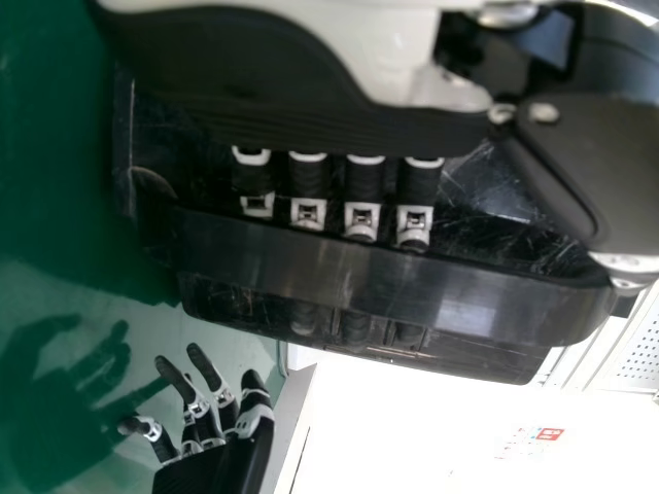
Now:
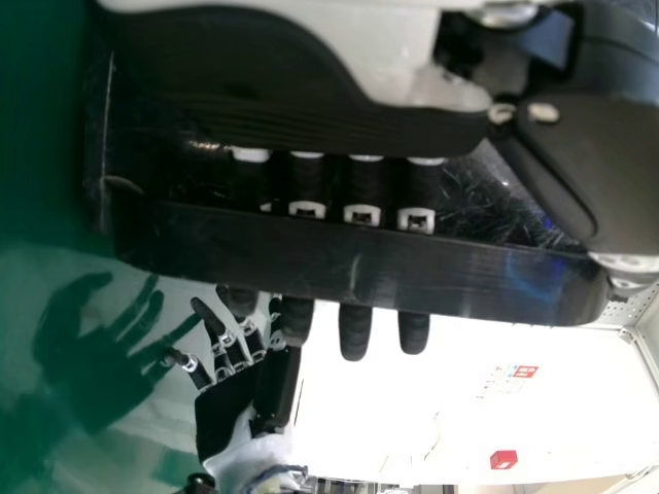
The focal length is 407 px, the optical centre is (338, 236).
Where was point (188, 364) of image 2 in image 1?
[150, 433]
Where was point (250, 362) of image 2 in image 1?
[222, 440]
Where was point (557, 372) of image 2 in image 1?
[584, 435]
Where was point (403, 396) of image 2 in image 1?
[414, 453]
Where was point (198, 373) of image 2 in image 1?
[161, 443]
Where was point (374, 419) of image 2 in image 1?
[382, 474]
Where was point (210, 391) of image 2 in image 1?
[171, 468]
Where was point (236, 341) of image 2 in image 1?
[208, 412]
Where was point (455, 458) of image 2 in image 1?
out of view
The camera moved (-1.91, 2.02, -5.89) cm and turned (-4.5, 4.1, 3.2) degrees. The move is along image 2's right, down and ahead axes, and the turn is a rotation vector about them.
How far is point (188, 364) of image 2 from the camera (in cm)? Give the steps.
Match in image 1: (150, 433)
Lens distortion: too large to triangulate
Depth by eye: about 30.0 cm
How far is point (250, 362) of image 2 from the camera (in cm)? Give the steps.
Match in image 1: (222, 440)
Lens distortion: too large to triangulate
Depth by eye: about 30.8 cm
